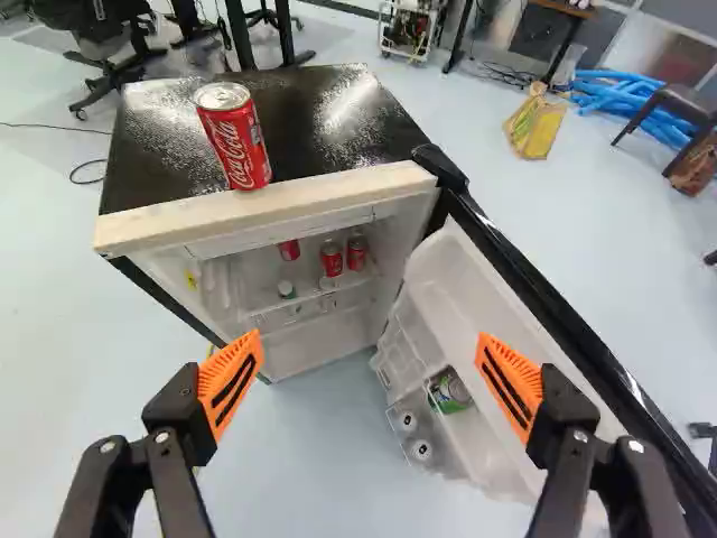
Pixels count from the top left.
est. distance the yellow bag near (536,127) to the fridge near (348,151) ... 1.94 meters
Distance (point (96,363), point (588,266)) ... 2.22 meters
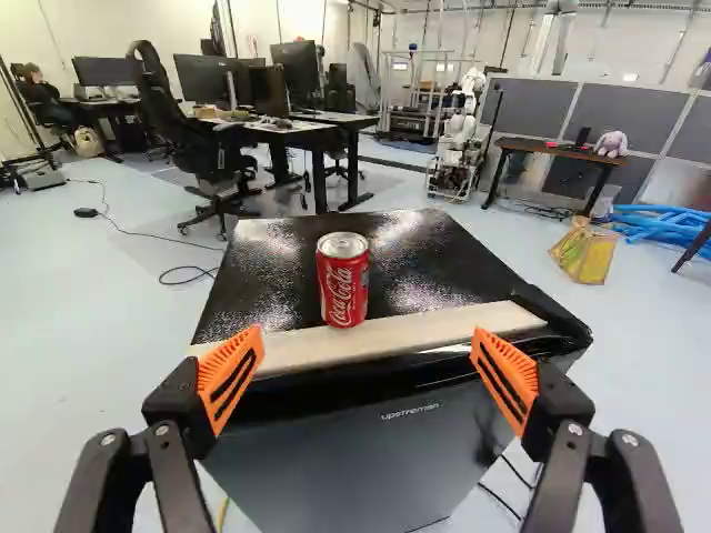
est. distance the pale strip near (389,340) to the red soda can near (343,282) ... 0.09 meters
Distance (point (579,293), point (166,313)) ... 2.49 meters
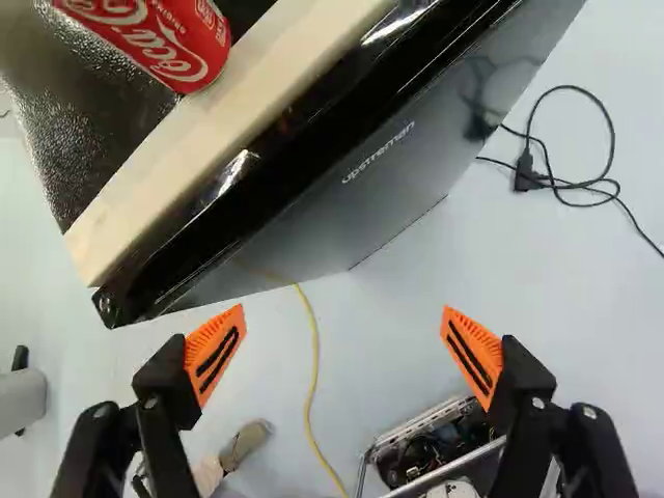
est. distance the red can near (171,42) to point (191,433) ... 1.47 meters
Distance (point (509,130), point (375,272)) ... 0.67 meters
